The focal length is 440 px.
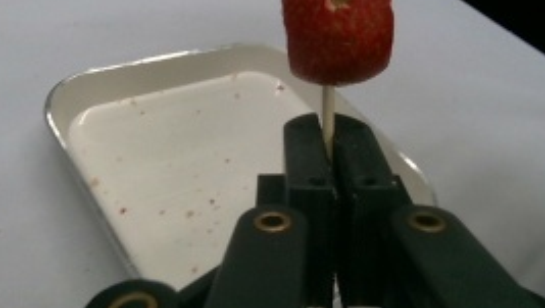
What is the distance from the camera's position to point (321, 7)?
0.082m

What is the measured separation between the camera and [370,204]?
7.7cm

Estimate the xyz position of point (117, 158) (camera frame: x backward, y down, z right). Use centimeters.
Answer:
(-20.2, 0.2, -7.0)

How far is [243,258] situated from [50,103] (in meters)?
0.161

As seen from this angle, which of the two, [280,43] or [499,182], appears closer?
[499,182]

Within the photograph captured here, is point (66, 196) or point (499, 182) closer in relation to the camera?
point (66, 196)

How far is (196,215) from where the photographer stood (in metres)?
0.193

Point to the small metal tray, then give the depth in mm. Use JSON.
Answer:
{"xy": [152, 158], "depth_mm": 207}

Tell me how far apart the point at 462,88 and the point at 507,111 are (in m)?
0.039

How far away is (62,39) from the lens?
0.252 metres

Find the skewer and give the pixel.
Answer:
(329, 103)

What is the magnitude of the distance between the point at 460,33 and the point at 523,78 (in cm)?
7.5

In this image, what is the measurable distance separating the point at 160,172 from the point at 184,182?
0.48 inches

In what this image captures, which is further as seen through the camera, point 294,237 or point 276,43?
point 276,43

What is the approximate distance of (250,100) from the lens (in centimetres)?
25.7

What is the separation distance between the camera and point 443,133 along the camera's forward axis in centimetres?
29.8

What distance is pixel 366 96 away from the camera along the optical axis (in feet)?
0.995

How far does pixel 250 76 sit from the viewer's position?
0.274 meters

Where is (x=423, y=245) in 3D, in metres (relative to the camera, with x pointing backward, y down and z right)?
(-0.066, 0.013, 0.022)
